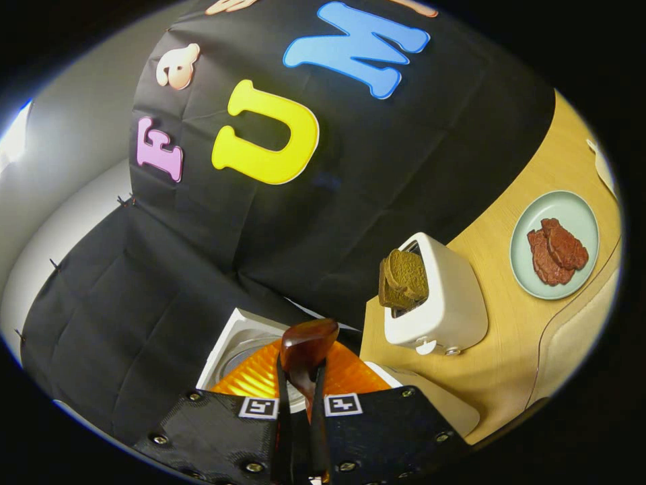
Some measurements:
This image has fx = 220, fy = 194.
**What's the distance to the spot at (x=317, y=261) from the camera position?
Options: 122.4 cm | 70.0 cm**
70.0 cm

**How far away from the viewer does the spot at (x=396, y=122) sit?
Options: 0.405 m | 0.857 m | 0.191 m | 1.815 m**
0.405 m

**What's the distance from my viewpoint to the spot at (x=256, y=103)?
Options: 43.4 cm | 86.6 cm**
43.4 cm

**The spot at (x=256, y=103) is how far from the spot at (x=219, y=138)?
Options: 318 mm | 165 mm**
165 mm

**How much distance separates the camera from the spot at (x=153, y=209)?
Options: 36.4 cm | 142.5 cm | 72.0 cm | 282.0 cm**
72.0 cm

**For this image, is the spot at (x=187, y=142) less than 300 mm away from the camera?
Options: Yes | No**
No

